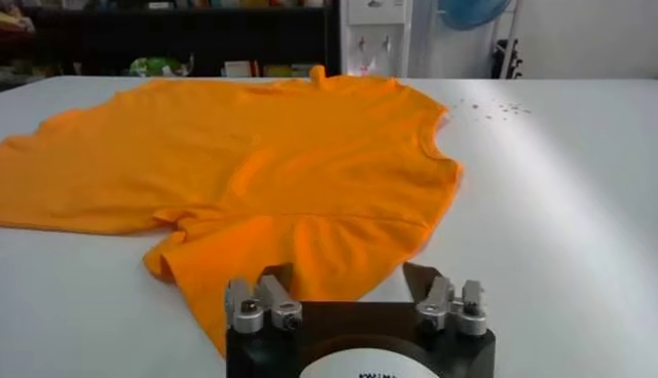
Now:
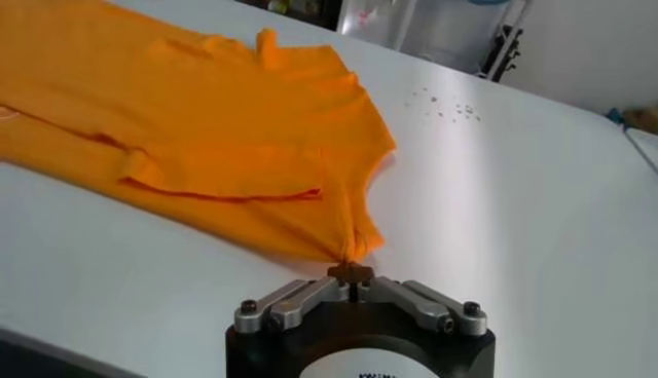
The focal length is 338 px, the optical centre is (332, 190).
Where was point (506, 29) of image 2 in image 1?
[501, 43]
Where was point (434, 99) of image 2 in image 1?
[475, 106]
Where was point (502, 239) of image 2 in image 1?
[624, 213]
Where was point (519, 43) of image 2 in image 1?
[518, 52]
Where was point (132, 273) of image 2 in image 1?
hidden
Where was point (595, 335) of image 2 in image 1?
out of view
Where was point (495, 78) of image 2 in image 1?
hidden
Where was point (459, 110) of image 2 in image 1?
[504, 109]
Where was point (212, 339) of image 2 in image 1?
out of view
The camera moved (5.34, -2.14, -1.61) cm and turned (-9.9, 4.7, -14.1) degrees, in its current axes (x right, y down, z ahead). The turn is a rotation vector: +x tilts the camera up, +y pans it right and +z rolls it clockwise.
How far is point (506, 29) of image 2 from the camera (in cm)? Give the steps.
Same point in image 1: (501, 43)
Lens distortion: small
Corrected for the turn = (501, 43) rotated by (9.9, -4.7, 14.1) degrees = (519, 22)
Parallax in x = 519 - 506 = 13 px
Pixels from centre = 519 - 332 = 187 px
Depth = (focal length * move right - pixels from centre * move ahead) / parallax = (338 * 5.34 - 187 * (-1.61)) / 13 = (1804.92 - (-301.07)) / 13 = 2105.99 / 13 = 162.0 cm
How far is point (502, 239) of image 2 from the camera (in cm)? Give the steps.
Same point in image 1: (624, 213)
Lens distortion: small
Corrected for the turn = (624, 213) rotated by (9.9, -4.7, 14.1) degrees = (569, 218)
Parallax in x = 569 - 502 = 67 px
Pixels from centre = 569 - 332 = 237 px
Depth = (focal length * move right - pixels from centre * move ahead) / parallax = (338 * 5.34 - 237 * (-1.61)) / 67 = (1804.92 - (-381.57)) / 67 = 2186.49 / 67 = 32.6 cm
